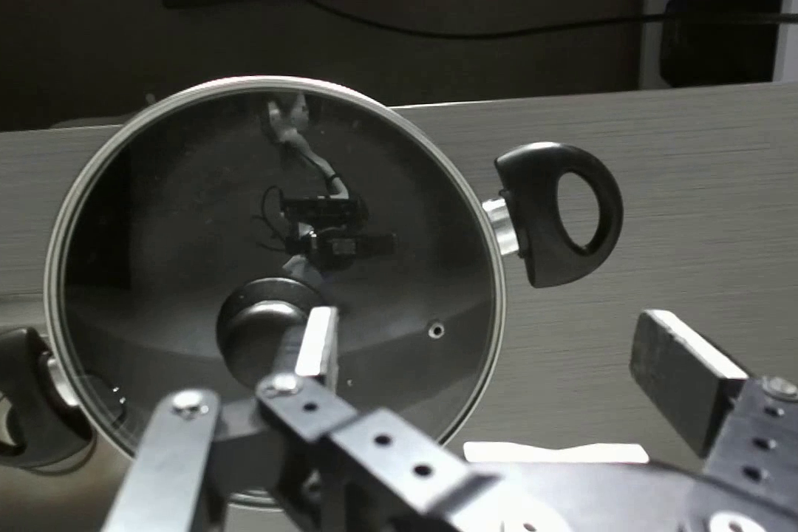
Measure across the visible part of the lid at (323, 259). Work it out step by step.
True span: about 23.9 cm
Edges: (47, 271), (498, 253)
Apparent span = sqrt((498 - 47)^2 + (271 - 253)^2) = 451 px
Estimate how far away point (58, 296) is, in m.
0.288
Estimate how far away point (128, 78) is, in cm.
118.1
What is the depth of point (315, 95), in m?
0.273
